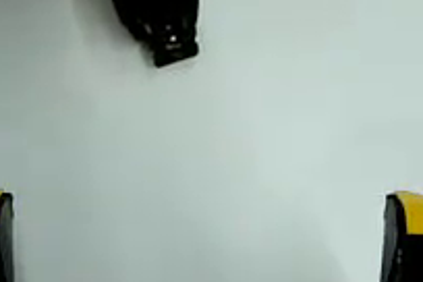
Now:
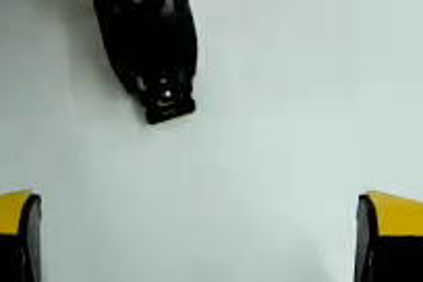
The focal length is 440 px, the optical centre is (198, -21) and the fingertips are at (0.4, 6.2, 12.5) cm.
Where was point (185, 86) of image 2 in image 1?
[189, 31]
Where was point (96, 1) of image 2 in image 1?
out of view
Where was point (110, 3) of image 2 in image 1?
out of view
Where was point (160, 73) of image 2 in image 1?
[165, 21]
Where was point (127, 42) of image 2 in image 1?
out of view
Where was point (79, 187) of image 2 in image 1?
[83, 139]
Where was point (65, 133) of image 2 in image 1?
[72, 84]
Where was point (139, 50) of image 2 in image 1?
[146, 0]
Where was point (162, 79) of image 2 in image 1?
[167, 26]
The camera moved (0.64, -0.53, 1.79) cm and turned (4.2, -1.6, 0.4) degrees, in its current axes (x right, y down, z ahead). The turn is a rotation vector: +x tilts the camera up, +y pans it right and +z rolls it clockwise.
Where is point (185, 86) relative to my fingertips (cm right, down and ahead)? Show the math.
In image 1: (189, 31)
Lens distortion: too large to triangulate
Depth ≈ 20.1 cm
Right of the camera = (x - centre x) × depth / focal length = (185 - 198) × 20.1 / 440 = -0.6 cm
Down from the camera = (y - centre y) × depth / focal length = (86 - (-21)) × 20.1 / 440 = 4.9 cm
From the fingertips = (right, down, depth) - fingertips = (-0.6, 4.9, 20.1) - (0.4, 6.2, 12.5) = (-1.0, -1.3, 7.6) cm
If I closed now, would that point be between the fingertips? no
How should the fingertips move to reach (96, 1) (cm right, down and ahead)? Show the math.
In image 1: out of view, so can't triangulate
Depth ≈ 20.5 cm
Right of the camera = (x - centre x) × depth / focal length = (96 - 198) × 20.5 / 440 = -4.8 cm
Down from the camera = (y - centre y) × depth / focal length = (1 - (-21)) × 20.5 / 440 = 1.0 cm
From the fingertips = (right, down, depth) - fingertips = (-4.8, 1.0, 20.5) - (0.4, 6.2, 12.5) = (-5.2, -5.2, 8.0) cm
If I closed now, would that point be between the fingertips? no
